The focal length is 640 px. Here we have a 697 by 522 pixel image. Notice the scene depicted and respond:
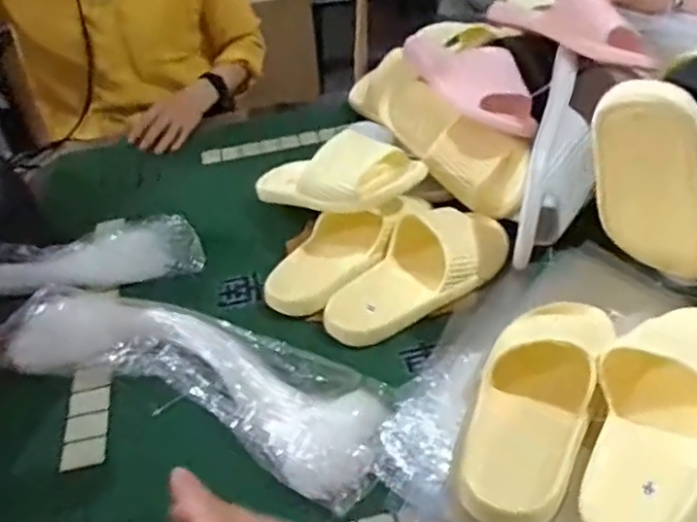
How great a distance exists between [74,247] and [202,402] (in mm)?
318

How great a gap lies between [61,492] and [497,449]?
0.37 m

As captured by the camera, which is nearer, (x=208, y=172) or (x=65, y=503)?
(x=65, y=503)

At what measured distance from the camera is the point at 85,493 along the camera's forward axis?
54.0 cm

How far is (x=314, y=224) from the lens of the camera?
2.513ft

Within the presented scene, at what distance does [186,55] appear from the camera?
1.21 meters

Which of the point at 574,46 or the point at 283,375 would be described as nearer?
the point at 283,375

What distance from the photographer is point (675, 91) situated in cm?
48.1

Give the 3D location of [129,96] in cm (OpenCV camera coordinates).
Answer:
(-40.1, -30.0, 117.1)

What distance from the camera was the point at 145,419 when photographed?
59.1cm

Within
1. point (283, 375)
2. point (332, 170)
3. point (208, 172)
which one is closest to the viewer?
point (283, 375)

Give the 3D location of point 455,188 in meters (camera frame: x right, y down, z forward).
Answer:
(0.131, -0.089, 0.787)

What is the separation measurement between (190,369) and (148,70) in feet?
2.43

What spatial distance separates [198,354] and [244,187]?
39.1cm

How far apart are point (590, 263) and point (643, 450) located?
0.835 feet

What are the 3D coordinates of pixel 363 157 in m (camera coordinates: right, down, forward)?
(0.016, -0.110, 0.687)

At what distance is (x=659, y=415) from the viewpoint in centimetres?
48.1

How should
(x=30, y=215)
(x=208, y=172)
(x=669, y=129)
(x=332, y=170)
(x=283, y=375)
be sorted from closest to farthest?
(x=669, y=129), (x=283, y=375), (x=332, y=170), (x=30, y=215), (x=208, y=172)

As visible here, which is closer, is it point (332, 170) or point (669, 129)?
point (669, 129)

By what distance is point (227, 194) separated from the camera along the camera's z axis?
37.80 inches

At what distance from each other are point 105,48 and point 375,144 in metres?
0.65

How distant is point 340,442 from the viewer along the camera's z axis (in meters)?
0.51

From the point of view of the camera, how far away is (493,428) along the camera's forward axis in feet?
1.70
